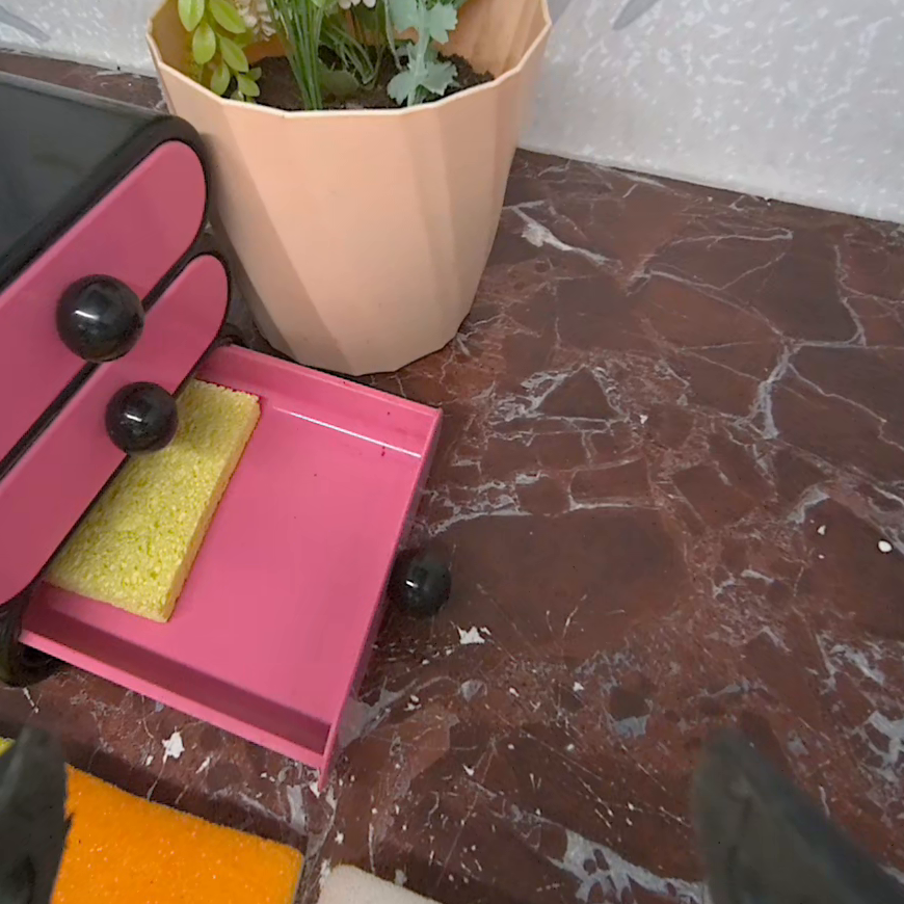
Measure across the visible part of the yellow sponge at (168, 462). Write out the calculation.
Physical span ≈ 11.8 cm
Opposite edges: (105, 601), (205, 382)
Span in the image = √((205 - 105)² + (601 - 382)²) = 241 px
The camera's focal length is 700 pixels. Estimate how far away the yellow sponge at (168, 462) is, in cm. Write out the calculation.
Distance from the camera = focal length × physical span / span in the image = 700 × 11.8 / 241 = 34.3 cm
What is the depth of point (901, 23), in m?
0.48
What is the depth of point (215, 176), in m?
0.34
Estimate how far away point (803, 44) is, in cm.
50.4
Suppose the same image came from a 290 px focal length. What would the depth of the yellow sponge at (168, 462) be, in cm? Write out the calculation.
Distance from the camera = focal length × physical span / span in the image = 290 × 11.8 / 241 = 14.2 cm
